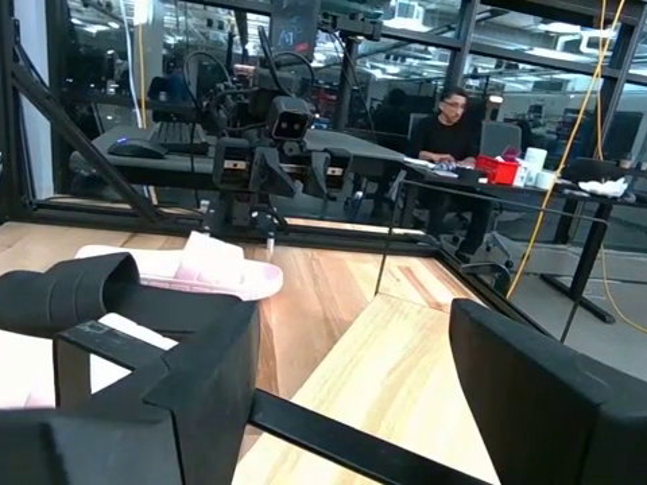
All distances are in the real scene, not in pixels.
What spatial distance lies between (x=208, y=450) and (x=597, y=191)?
3.210 meters

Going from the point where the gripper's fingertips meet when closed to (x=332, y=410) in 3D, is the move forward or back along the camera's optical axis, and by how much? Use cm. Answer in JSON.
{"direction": "forward", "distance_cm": 19.6}

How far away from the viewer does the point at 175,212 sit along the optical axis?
79.4 centimetres

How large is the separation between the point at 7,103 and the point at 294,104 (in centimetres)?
42.2

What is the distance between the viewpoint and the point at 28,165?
68.1 cm

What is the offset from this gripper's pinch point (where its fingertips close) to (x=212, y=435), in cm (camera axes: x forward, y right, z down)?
(-3.9, -2.7, 1.3)

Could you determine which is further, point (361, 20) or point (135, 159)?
point (361, 20)

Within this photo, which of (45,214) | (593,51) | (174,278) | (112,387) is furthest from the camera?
(593,51)

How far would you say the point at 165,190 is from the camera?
1.007 meters

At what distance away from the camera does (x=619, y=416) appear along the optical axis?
0.056 metres

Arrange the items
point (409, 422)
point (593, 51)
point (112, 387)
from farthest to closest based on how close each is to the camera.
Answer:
point (593, 51) → point (409, 422) → point (112, 387)

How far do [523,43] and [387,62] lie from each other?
130.6 cm

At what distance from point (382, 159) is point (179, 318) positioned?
808 mm

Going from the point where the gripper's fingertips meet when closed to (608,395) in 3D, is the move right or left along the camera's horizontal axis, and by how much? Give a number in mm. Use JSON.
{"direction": "right", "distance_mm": 31}

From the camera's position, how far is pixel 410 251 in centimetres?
82.0

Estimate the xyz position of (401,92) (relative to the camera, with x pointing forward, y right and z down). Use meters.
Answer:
(4.017, 0.713, -1.386)

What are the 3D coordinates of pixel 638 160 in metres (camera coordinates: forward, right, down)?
(4.529, 3.275, -0.850)

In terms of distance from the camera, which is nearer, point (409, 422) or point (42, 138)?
point (409, 422)

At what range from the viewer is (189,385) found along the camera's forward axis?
0.206ft

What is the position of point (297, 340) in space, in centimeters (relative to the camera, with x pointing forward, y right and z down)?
(47.3, -2.9, 10.6)

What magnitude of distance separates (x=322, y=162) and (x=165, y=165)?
549 millimetres

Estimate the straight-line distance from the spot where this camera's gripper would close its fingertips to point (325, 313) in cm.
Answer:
44.2

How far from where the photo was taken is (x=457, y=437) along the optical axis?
0.994 ft

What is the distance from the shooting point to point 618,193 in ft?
8.980

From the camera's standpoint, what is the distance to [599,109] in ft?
13.805

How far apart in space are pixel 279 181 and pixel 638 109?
514.3 centimetres

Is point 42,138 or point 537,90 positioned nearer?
point 42,138
